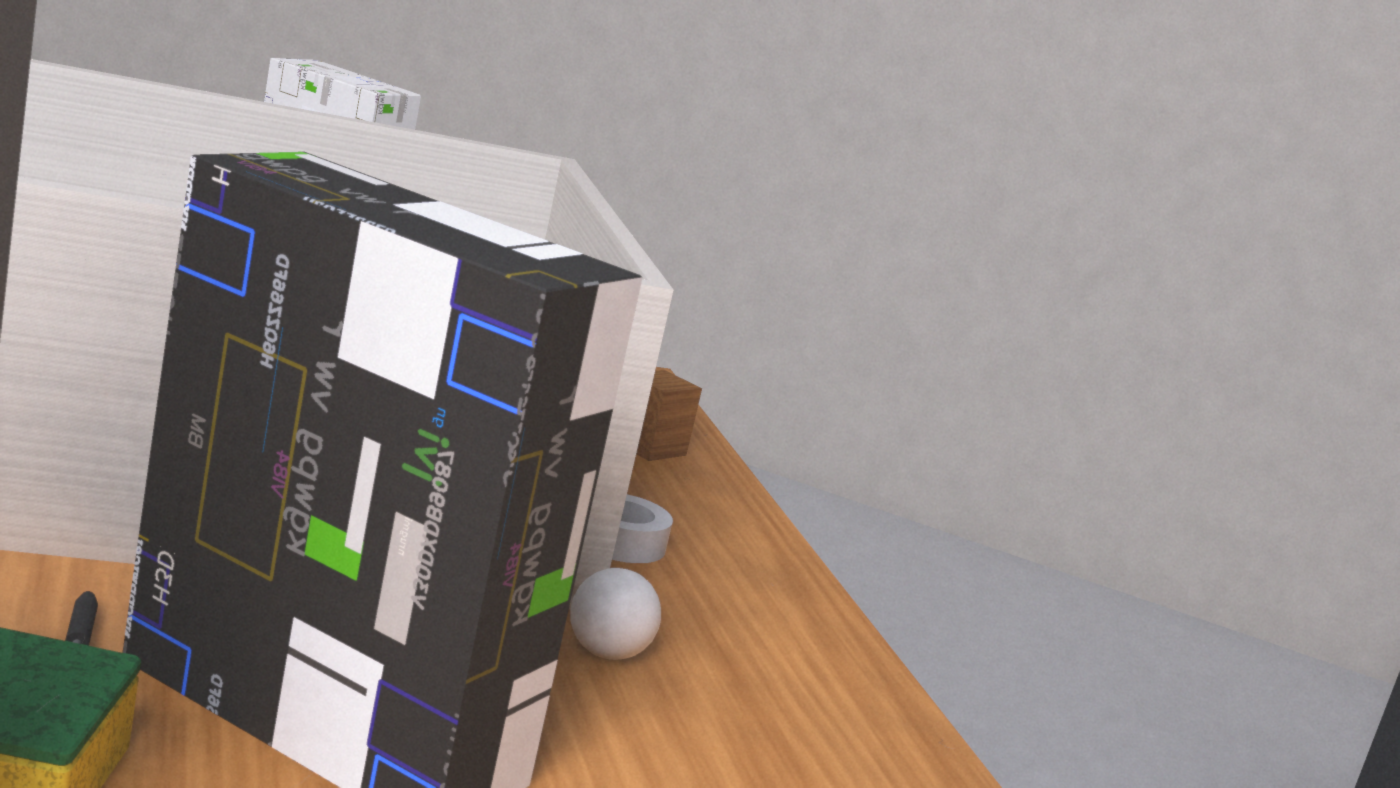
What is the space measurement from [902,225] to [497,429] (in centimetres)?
309.1

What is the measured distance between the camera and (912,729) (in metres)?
0.787

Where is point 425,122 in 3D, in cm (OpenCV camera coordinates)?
(-65.1, -64.4, 394.2)

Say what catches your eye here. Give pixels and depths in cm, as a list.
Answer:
- ball (615, 613): 76.2 cm
- box (371, 470): 60.0 cm

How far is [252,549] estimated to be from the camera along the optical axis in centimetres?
63.6

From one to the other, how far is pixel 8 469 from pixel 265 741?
195 millimetres

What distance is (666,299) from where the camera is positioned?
78.3 cm

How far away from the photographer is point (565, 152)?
3.833 metres

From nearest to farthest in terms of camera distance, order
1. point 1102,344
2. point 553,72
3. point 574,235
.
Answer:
1. point 574,235
2. point 1102,344
3. point 553,72

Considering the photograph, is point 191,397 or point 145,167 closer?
point 191,397

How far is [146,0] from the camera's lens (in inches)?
163.07

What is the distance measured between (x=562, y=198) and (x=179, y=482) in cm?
42.0

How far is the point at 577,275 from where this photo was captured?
0.579 metres

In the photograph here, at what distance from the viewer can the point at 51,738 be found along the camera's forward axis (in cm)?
55.1

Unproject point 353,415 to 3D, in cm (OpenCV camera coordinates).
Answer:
(-12.5, 0.8, 60.1)

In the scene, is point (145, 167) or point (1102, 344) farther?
point (1102, 344)

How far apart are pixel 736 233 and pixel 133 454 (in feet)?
9.916

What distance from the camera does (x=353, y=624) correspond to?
61.5cm
